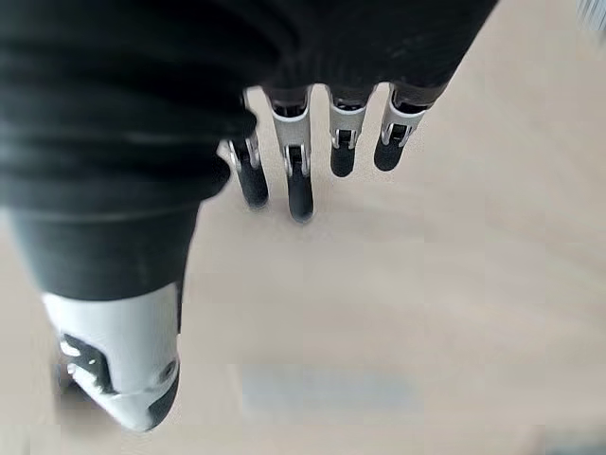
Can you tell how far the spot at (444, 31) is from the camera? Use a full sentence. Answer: Relative to the camera, the spot at (444, 31) sits at a depth of 6.1 centimeters.
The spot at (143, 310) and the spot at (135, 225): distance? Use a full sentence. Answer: The direct distance between the spot at (143, 310) and the spot at (135, 225) works out to 2.2 centimeters.
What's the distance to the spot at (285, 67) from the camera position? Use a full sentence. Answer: The z-distance from the camera to the spot at (285, 67) is 6.5 centimeters.
